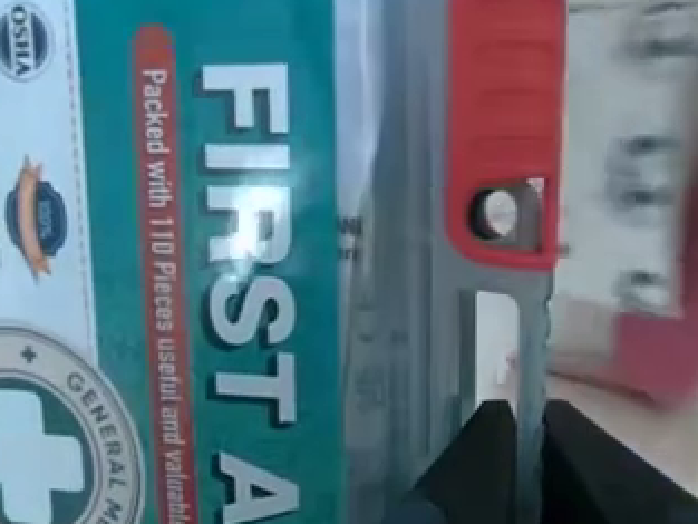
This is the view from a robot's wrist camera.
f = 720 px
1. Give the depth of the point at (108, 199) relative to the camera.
About 4.1 inches.
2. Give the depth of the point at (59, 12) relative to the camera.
About 4.1 inches.
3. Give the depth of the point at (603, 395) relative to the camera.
About 12.7 inches.
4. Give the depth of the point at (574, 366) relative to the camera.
About 12.8 inches.
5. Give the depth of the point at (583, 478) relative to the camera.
About 2.9 inches.
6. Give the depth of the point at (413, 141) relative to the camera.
About 3.6 inches.
